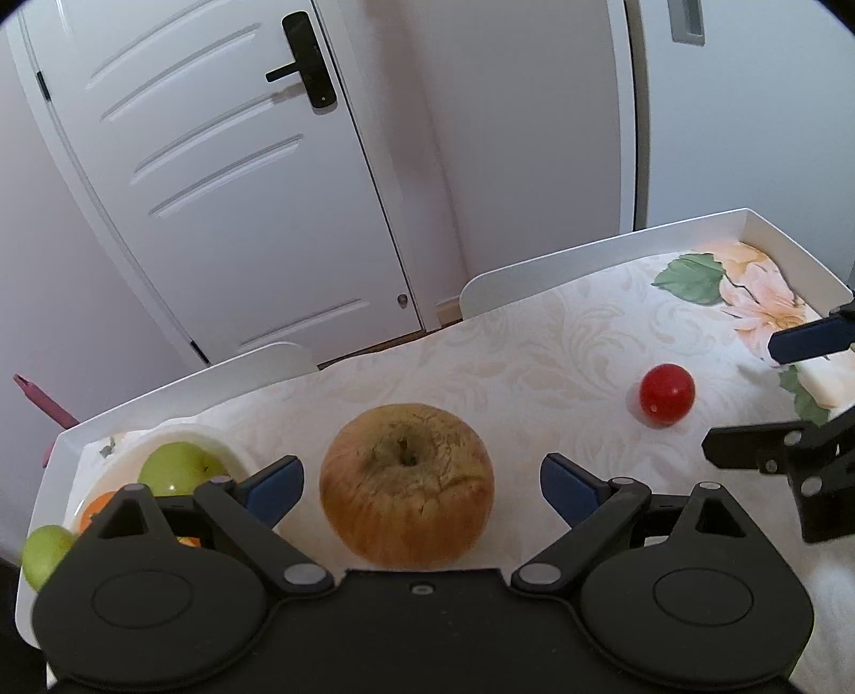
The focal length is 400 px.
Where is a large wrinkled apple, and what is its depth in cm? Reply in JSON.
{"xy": [405, 473], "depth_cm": 13.9}
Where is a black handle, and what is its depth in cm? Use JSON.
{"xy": [301, 37], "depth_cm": 66.3}
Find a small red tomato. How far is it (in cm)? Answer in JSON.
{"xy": [666, 394], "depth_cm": 17.2}
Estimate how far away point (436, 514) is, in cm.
12.9
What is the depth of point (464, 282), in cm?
131.6
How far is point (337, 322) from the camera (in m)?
1.308
